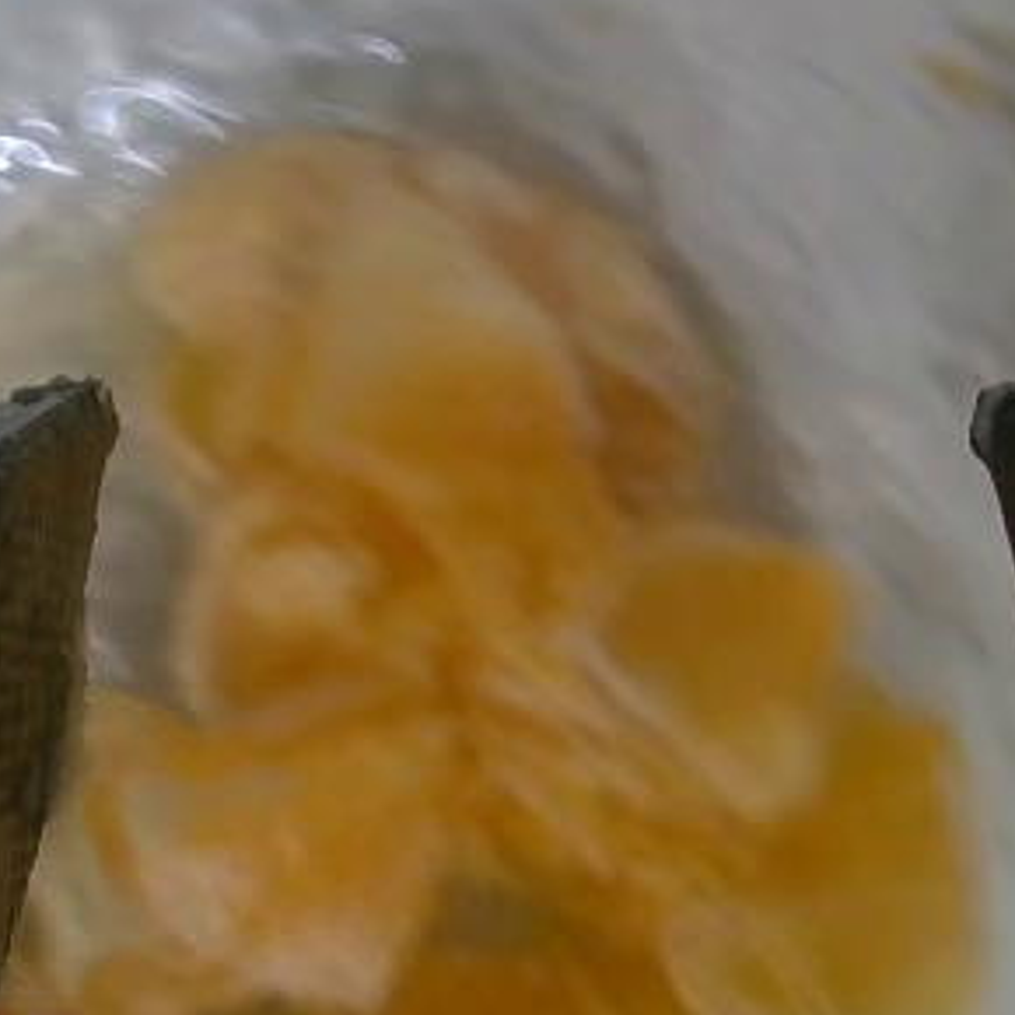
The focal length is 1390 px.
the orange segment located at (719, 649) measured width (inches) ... 0.9
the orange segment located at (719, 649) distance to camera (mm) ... 128
